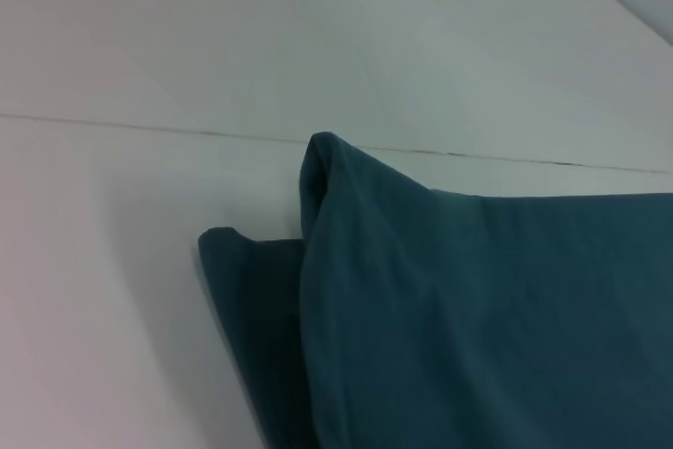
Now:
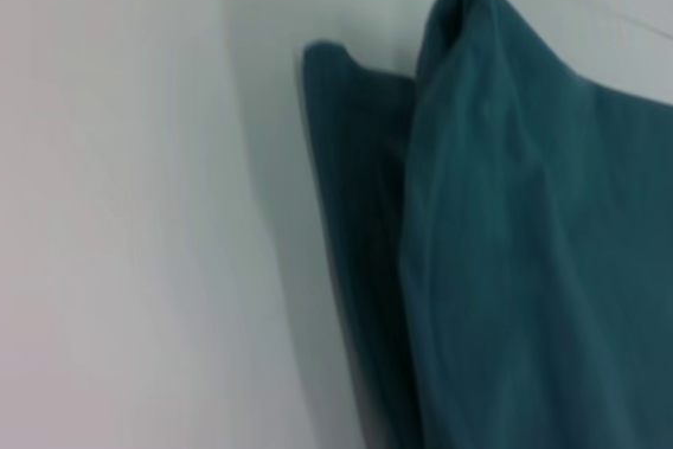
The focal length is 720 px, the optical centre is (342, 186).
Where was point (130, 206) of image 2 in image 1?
out of view
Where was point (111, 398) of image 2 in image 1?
out of view
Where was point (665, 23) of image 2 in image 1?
[562, 151]
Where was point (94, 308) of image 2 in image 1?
out of view
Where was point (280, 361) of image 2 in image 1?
out of view
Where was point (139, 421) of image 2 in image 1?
out of view
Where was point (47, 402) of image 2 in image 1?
out of view
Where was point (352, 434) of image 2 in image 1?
out of view
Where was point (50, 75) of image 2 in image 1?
out of view
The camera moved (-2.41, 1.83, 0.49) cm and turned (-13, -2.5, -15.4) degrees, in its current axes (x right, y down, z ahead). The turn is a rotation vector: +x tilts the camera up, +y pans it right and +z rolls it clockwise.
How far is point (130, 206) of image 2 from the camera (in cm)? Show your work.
Same point in image 1: out of view, so can't triangulate
Depth ≈ 22.2 cm
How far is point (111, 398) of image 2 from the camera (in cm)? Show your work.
Same point in image 1: out of view, so can't triangulate
Depth ≈ 19.1 cm
